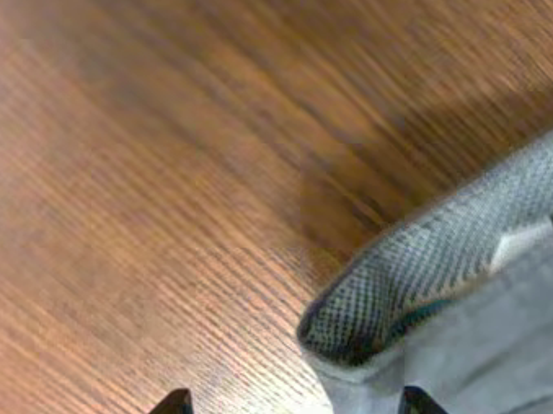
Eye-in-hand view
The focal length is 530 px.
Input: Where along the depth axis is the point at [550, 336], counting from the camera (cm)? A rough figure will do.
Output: about 10 centimeters
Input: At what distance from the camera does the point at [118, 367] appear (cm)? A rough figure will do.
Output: about 13 centimeters
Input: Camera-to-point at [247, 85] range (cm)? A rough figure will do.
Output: about 11 centimeters
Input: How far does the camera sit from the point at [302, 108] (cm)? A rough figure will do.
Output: about 12 centimeters
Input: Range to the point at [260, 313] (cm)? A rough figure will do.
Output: about 13 centimeters
